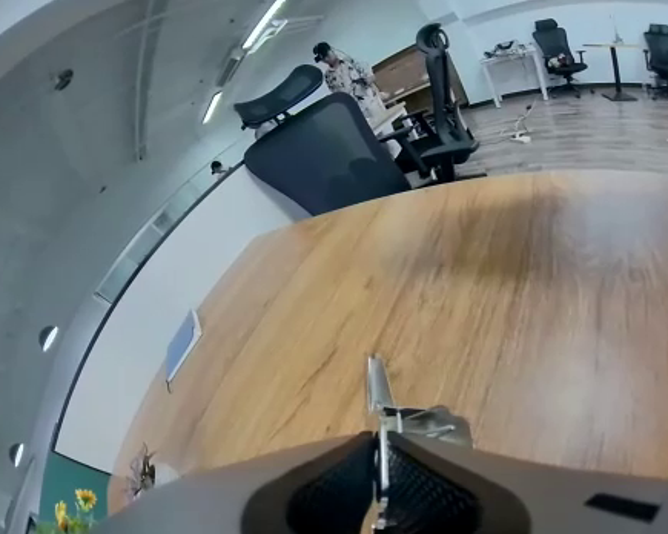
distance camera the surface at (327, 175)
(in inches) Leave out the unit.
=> 34.9
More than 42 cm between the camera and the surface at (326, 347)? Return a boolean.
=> False
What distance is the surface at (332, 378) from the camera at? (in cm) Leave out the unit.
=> 19.5
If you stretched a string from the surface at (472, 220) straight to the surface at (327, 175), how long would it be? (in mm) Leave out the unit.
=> 737
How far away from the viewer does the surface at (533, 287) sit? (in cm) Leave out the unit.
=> 13.7
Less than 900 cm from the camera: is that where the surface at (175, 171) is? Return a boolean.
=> True
